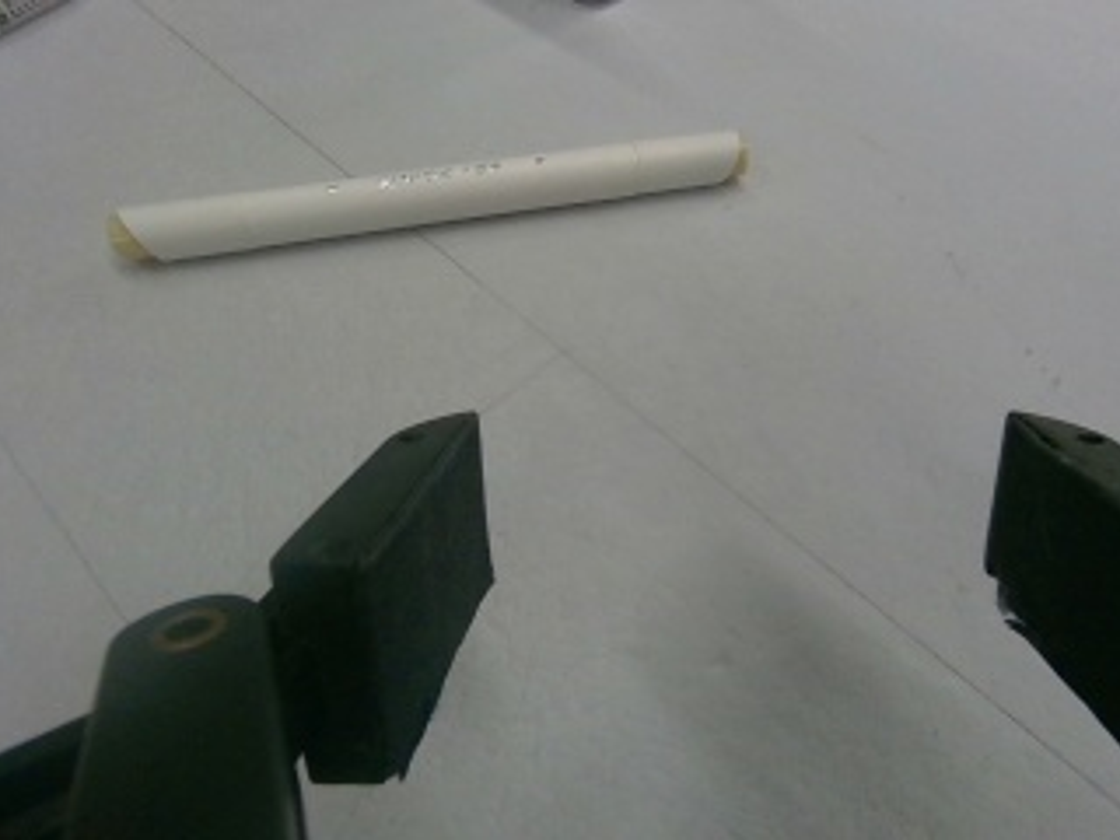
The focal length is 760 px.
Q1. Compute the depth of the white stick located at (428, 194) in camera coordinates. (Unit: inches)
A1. approx. 7.0 in

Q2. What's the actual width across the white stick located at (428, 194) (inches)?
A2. approx. 0.5 in

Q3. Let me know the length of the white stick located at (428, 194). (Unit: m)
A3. approx. 0.146 m

